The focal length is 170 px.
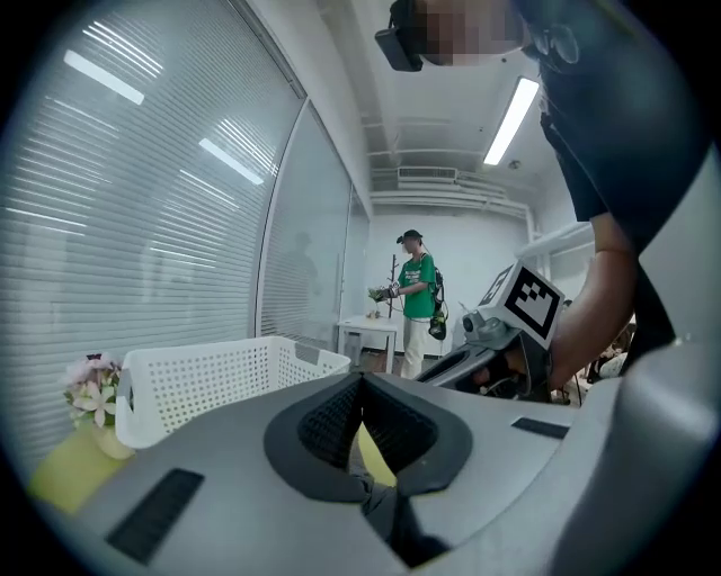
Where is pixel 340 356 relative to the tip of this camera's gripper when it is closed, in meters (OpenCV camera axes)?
(-0.049, 0.086, 0.230)

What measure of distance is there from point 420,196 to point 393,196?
42.9 cm

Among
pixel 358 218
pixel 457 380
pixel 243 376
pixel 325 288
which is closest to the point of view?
pixel 457 380

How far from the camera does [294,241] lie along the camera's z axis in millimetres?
940

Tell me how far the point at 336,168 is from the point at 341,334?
159.2 centimetres

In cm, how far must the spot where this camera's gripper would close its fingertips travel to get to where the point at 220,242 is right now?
71.0

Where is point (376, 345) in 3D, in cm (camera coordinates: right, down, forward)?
(27.4, 95.6, 277.5)

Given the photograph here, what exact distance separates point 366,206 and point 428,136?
1385mm

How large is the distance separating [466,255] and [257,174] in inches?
117.57

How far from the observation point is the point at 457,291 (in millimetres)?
2555

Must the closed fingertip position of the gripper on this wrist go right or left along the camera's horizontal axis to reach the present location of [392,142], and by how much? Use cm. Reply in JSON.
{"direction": "right", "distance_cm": 45.3}

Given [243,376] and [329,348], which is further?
[329,348]

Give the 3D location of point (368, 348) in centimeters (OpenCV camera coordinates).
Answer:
(14.3, 100.4, 280.2)

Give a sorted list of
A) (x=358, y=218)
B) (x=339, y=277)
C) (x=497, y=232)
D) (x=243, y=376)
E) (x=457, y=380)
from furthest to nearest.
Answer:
(x=497, y=232) > (x=358, y=218) > (x=339, y=277) > (x=243, y=376) > (x=457, y=380)

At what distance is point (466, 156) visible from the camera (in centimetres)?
199.1

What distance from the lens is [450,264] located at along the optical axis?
8.580 ft

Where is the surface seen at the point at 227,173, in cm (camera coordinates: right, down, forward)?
(-51.2, -44.6, 47.6)

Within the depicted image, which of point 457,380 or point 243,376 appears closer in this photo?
point 457,380

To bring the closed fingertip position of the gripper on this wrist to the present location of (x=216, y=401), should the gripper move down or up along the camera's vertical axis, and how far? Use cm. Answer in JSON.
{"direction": "down", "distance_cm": 19.5}

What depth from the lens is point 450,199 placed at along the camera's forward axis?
234.2 centimetres

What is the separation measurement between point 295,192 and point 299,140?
0.360 metres

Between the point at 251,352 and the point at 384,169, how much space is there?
3.014 meters

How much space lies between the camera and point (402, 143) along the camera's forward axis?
2.030 metres

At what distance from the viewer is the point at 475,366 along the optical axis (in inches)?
5.10

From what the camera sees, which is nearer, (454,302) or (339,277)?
(339,277)

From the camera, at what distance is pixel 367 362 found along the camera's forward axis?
7.826ft

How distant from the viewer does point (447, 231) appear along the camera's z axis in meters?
2.665
